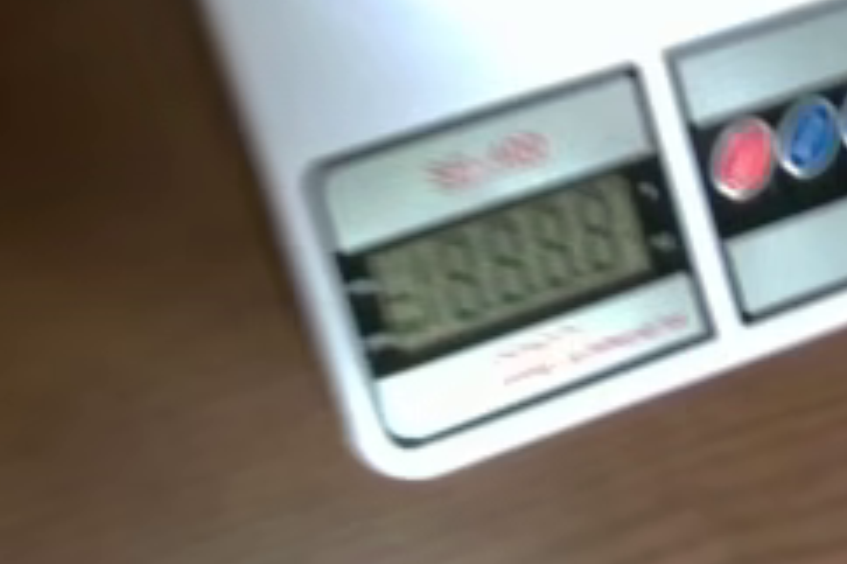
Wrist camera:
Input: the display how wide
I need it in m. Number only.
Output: 0.021
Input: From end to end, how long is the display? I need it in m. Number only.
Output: 0.054
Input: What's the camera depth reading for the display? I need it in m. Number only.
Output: 0.217
